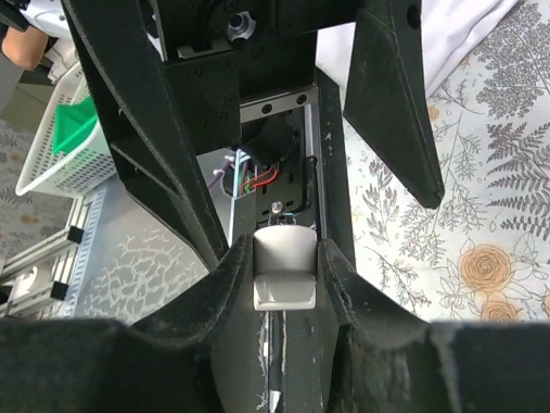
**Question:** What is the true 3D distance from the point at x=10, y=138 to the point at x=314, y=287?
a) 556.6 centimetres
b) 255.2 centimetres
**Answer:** b

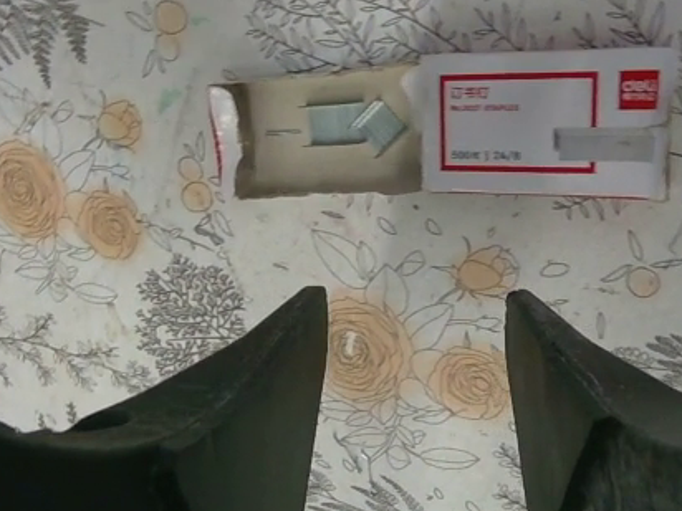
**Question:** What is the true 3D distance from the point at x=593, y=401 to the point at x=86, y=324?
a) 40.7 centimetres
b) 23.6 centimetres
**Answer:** b

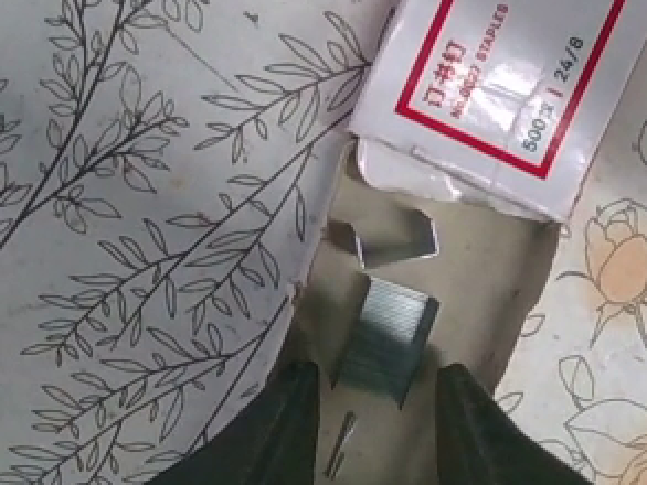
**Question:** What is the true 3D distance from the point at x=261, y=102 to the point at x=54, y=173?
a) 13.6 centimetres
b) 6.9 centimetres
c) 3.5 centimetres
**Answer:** c

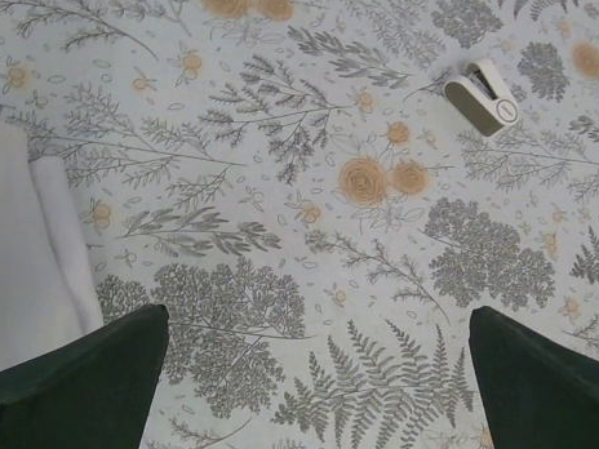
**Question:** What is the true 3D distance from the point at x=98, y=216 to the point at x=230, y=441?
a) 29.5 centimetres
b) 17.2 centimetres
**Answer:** b

